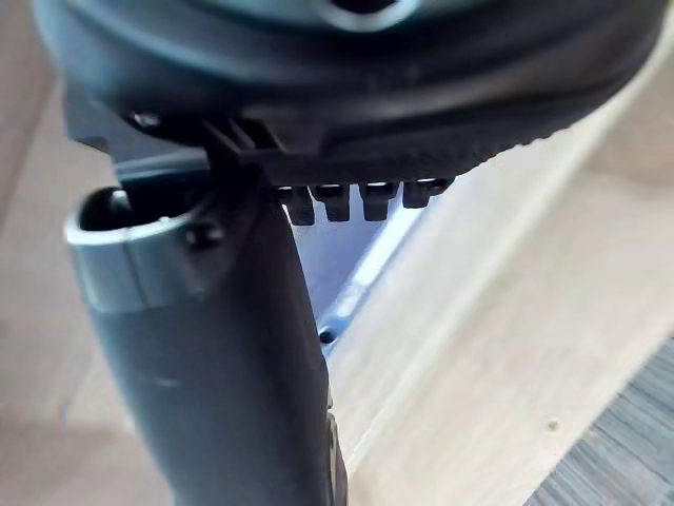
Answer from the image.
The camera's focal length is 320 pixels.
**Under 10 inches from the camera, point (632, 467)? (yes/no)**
No.

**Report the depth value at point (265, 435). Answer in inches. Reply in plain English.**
From where the picture was taken, point (265, 435) is about 2.4 inches away.

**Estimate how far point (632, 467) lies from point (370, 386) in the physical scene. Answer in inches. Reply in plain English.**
In the real scene, point (370, 386) and point (632, 467) are separated by 19.1 inches, point to point.

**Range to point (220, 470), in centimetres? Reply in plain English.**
The z-distance from the camera to point (220, 470) is 6.1 centimetres.

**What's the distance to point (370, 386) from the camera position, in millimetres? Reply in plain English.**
The estimated depth of point (370, 386) from the camera is 298 millimetres.

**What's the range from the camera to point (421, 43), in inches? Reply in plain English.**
Looking through the camera, point (421, 43) is about 1.7 inches away.

